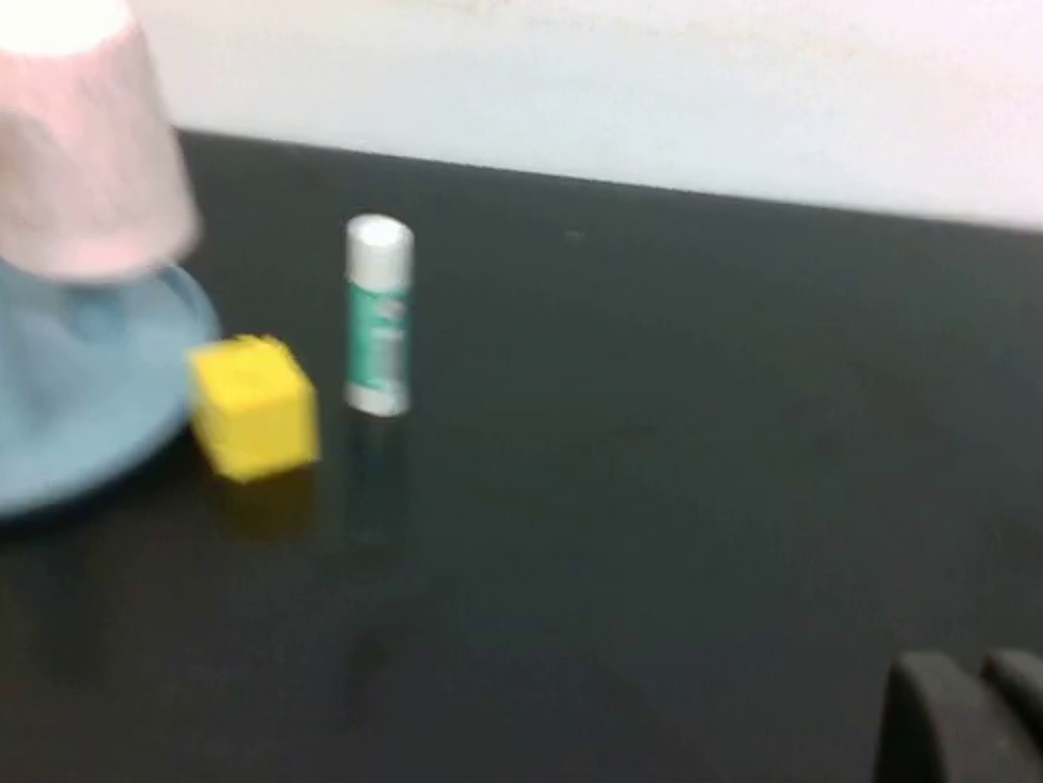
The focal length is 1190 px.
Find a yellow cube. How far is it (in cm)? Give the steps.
Position in the image: (253, 408)
Edge pixels: (248, 334), (260, 480)
Span in pixels = √((260 − 248)² + (480 − 334)²) = 146 px
Real span ≈ 4.8 cm
Depth = focal length × real span / span in pixels = 1190 × 4.8 / 146 = 39.1 cm
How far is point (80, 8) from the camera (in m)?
0.35
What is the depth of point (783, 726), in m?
0.34
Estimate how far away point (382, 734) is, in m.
0.32
